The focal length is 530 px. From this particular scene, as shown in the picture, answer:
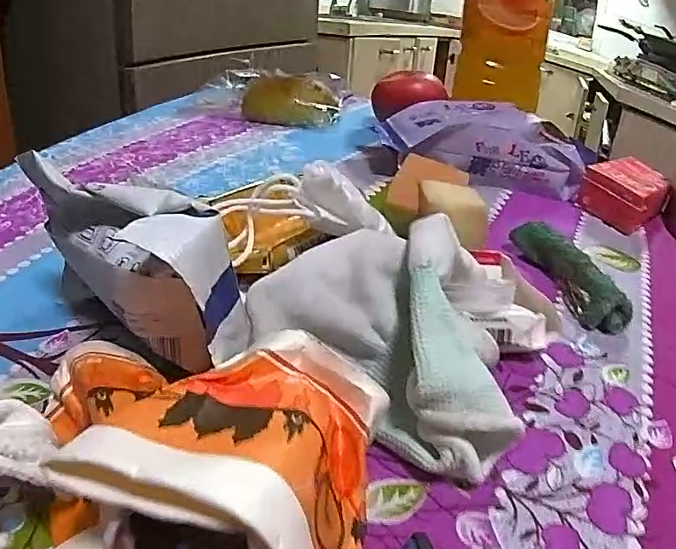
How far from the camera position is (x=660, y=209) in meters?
0.45

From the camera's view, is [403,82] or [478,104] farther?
[403,82]

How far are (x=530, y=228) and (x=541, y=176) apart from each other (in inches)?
4.89

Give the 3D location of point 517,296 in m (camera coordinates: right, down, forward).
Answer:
(0.084, 0.007, 0.239)

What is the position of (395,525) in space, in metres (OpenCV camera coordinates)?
(0.019, 0.077, 0.150)

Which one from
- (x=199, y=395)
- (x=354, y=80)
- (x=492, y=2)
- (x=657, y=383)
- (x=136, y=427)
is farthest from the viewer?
(x=354, y=80)

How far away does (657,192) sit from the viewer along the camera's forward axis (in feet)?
1.35

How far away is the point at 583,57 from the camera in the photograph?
8.564 feet

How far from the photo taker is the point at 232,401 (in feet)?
0.45

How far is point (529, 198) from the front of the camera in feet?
1.36

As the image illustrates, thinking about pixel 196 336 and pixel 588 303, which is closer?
pixel 196 336

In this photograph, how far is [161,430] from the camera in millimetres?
117

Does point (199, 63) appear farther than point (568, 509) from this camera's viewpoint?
Yes

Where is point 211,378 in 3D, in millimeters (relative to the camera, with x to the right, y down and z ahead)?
(-36, 30, 147)

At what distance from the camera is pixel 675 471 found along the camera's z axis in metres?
0.18

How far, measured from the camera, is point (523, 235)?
0.32 meters

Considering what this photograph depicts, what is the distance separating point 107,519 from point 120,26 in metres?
0.82

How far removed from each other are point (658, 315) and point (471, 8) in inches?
12.18

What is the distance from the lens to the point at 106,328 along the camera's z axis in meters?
0.22

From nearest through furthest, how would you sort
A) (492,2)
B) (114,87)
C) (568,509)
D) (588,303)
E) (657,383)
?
(568,509) < (657,383) < (588,303) < (492,2) < (114,87)

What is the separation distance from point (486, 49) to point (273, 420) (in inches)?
16.76

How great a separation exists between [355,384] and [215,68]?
0.89 m

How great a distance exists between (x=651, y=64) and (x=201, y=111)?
186.4 cm
